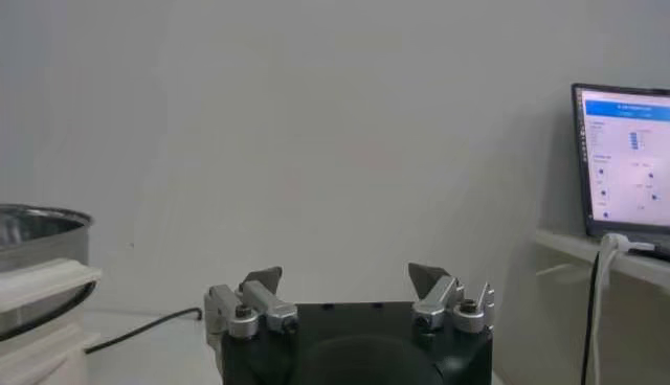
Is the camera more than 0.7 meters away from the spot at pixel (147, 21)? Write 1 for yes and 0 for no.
0

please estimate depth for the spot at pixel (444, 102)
Around 0.565 meters.

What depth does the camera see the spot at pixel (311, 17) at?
The depth is 0.552 meters.

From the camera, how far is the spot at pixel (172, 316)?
It's about 0.633 meters away.

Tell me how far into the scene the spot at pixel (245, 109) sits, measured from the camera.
The spot at pixel (245, 109) sits about 0.569 meters away.

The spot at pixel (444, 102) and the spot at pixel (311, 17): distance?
The distance is about 0.255 meters.

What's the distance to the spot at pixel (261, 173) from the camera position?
Maybe 0.582 meters.

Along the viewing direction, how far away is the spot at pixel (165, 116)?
I'd say 0.573 meters.

